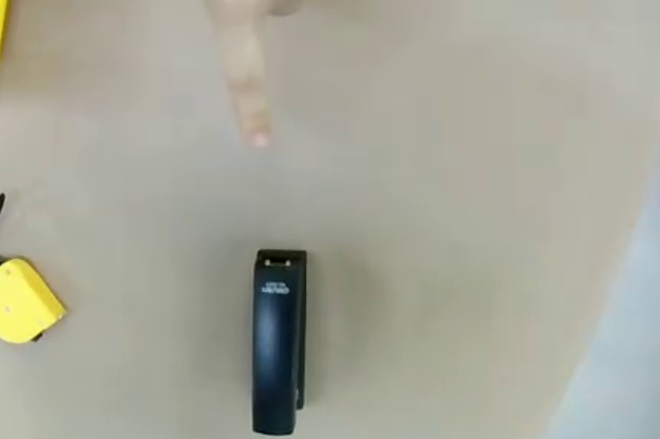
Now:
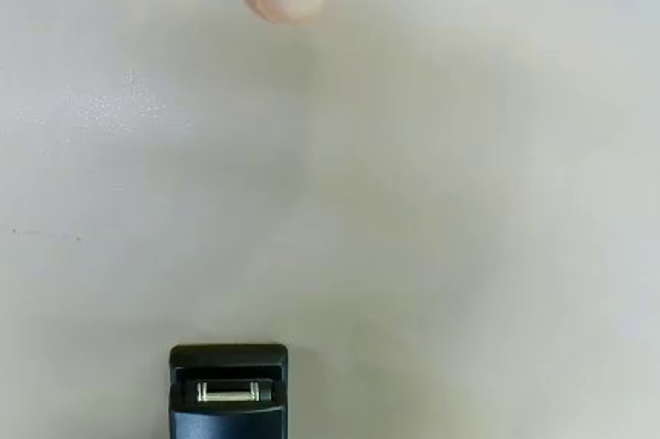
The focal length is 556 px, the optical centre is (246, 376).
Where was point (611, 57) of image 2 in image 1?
[458, 121]
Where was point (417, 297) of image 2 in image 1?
[363, 233]
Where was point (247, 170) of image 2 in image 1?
[290, 178]
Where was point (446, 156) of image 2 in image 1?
[373, 172]
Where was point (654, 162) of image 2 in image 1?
[487, 169]
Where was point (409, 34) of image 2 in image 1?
[355, 122]
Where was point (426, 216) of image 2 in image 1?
[365, 198]
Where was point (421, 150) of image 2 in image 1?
[362, 170]
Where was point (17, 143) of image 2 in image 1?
[198, 162]
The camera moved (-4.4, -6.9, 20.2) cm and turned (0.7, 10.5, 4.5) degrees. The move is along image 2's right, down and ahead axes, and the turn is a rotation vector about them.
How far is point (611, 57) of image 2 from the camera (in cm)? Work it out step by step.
In image 1: (458, 121)
Lens distortion: too large to triangulate
Estimated depth: about 11.4 cm
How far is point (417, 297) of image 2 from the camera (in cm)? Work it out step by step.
In image 1: (363, 233)
Lens distortion: too large to triangulate
Estimated depth: about 15.0 cm
